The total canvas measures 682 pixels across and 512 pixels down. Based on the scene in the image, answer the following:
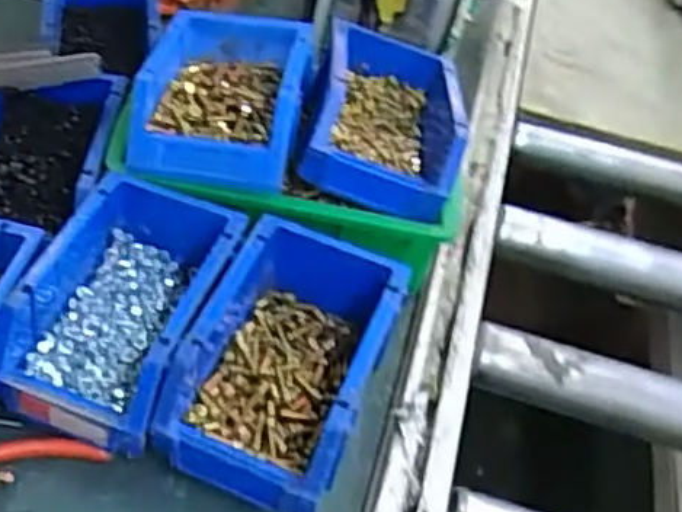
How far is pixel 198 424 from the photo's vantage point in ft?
1.577

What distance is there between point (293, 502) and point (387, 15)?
431mm

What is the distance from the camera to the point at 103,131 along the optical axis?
0.587m

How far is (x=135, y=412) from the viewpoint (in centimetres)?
45.6

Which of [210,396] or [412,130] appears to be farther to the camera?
[412,130]

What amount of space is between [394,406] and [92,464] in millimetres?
197

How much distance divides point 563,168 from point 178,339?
546 millimetres

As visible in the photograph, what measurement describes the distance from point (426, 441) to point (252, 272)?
0.158 metres

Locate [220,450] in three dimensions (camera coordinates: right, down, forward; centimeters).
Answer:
(-6.7, 10.5, 46.7)

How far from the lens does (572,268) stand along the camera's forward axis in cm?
78.2

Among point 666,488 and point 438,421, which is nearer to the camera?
point 438,421

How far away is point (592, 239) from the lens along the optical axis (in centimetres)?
77.2

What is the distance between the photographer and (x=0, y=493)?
0.460 meters

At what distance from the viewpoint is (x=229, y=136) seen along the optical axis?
577 millimetres

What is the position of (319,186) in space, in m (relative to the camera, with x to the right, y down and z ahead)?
(-0.016, -0.047, 0.578)

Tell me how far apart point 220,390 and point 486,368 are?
238 mm

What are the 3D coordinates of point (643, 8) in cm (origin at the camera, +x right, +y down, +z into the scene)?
(35.1, -29.4, 105.3)

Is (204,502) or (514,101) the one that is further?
(514,101)

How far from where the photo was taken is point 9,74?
0.580m

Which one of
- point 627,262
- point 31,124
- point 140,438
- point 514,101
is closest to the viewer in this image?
point 140,438

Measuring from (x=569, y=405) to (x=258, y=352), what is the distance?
257 mm

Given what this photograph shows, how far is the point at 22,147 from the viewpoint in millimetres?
609

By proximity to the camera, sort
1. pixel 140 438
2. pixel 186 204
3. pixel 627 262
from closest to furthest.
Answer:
pixel 140 438 < pixel 186 204 < pixel 627 262
